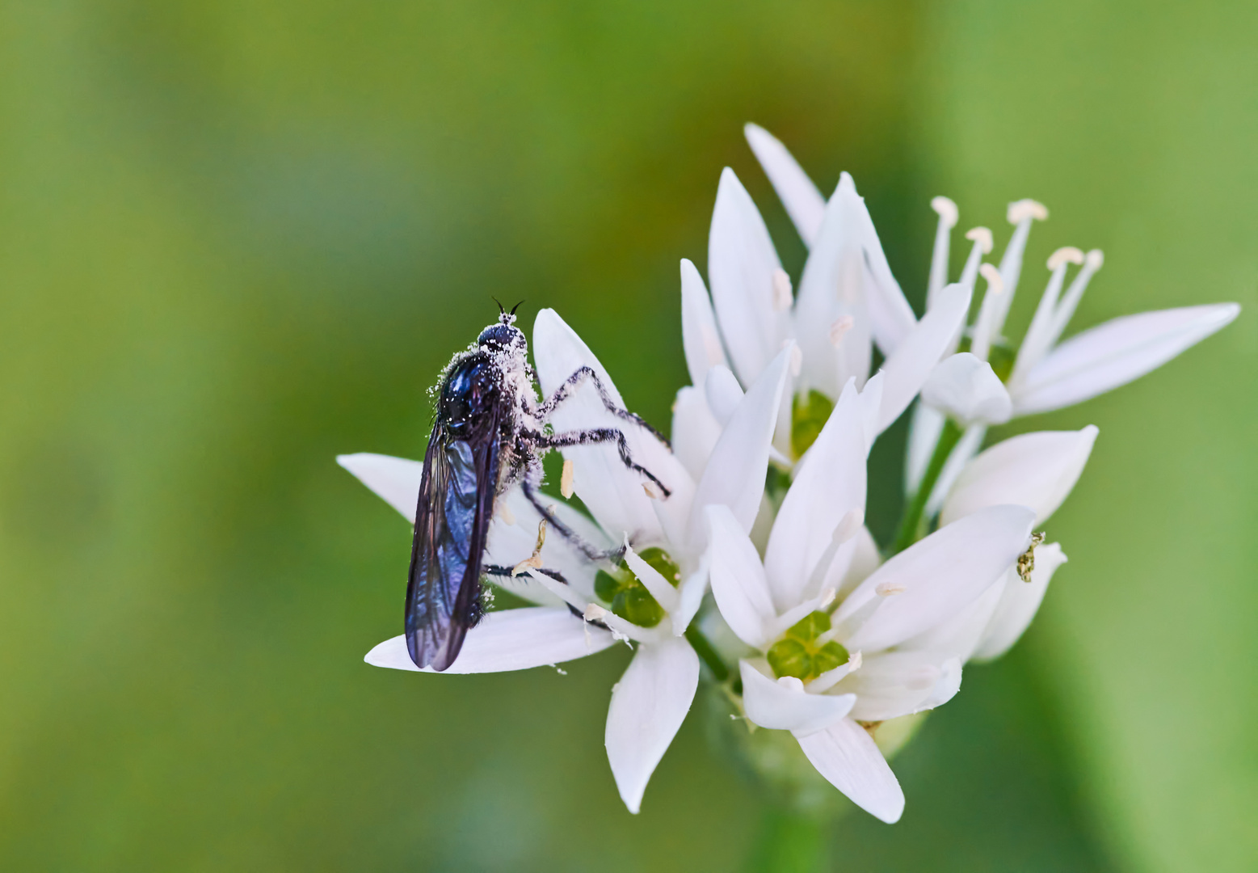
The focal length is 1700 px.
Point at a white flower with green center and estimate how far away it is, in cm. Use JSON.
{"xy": [607, 585], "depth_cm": 5.0}
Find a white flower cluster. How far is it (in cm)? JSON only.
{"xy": [812, 458], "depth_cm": 4.5}
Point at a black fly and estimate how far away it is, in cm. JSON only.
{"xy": [479, 474], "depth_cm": 4.8}
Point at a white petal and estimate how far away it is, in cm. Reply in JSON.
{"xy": [507, 642], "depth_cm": 4.7}
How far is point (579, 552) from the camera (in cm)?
4.9
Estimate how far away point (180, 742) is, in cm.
6.3
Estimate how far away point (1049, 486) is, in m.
0.049
